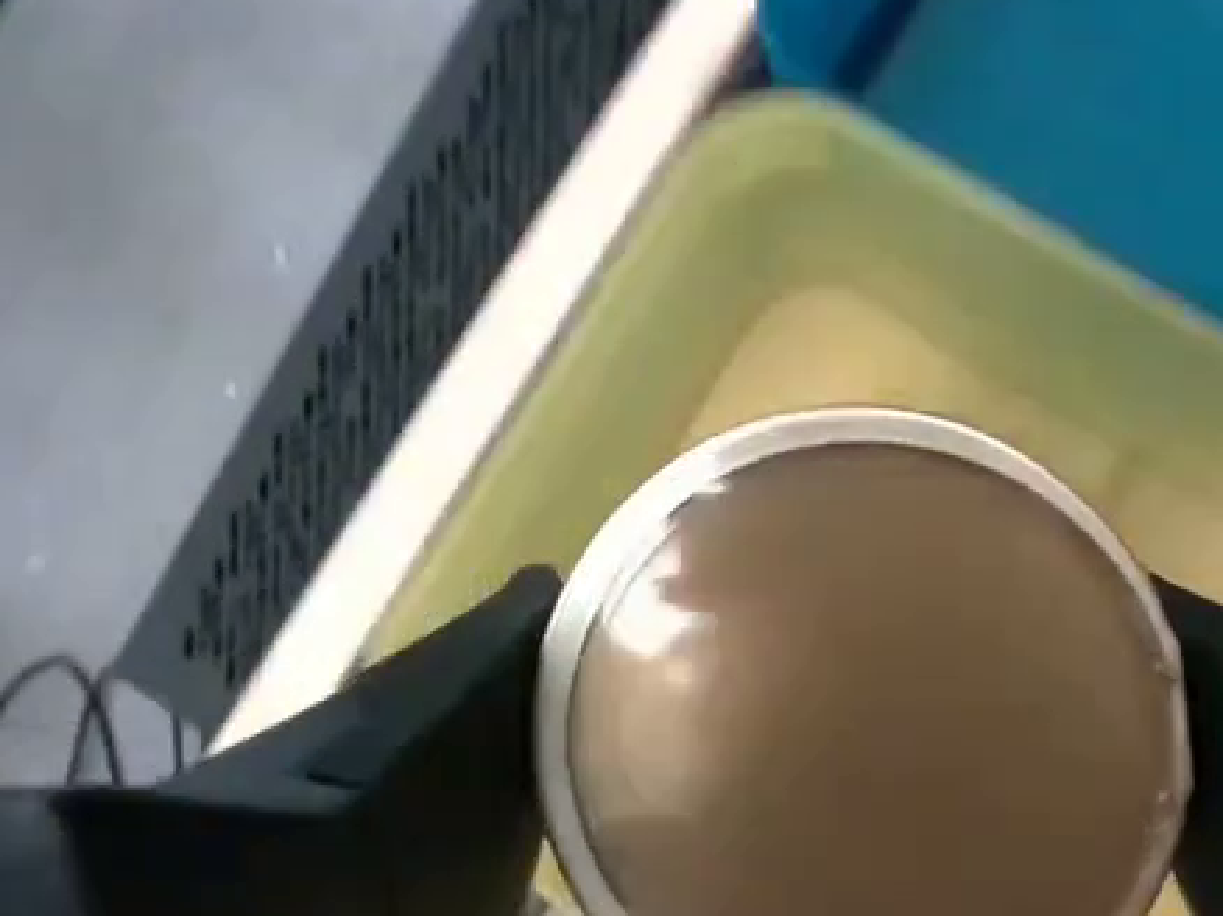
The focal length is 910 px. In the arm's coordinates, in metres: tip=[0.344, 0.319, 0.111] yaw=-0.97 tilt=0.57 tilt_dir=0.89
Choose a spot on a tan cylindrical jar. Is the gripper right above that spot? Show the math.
Tan cylindrical jar: at (864, 696)
Spot straight below the gripper: (829, 611)
Offset right in the picture ≈ 0.006 m
Offset up in the picture ≈ -0.009 m
Picture right, in the arm's axes = (cos(yaw), sin(yaw)) = (cos(-0.97), sin(-0.97)) = (0.565, -0.825)
Picture up, in the arm's axes = (-sin(yaw), cos(yaw)) = (0.825, 0.565)
Move = offset right · picture right + offset up · picture up = 0.006 · (0.565, -0.825) + (-0.009) · (0.825, 0.565) = (-0.004, -0.010) m
New position = tip + move = (0.344, 0.319) + (-0.004, -0.010) = (0.340, 0.309) m
Length of the move = √((-0.004)² + (-0.010)²) = 0.011 m
Lined up (within 0.02 m)? 0.011 < 0.02, so yes
